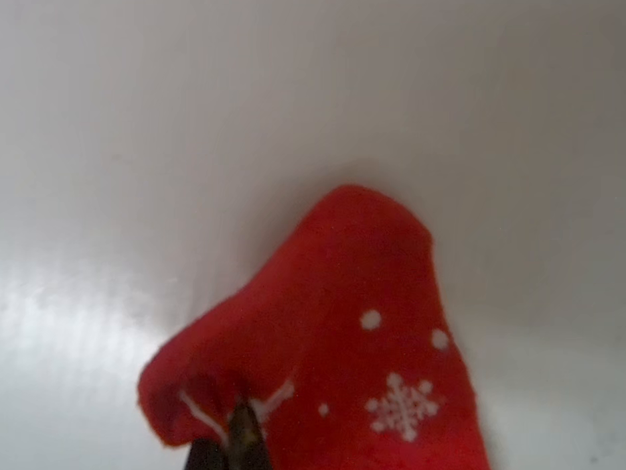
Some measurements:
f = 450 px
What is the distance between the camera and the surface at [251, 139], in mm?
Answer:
The range from the camera to the surface at [251, 139] is 108 millimetres.
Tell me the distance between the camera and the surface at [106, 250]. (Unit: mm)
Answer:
In this image, the depth of the surface at [106, 250] is roughly 109 millimetres.
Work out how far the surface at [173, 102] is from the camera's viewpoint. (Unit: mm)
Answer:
The estimated depth of the surface at [173, 102] from the camera is 102 millimetres.
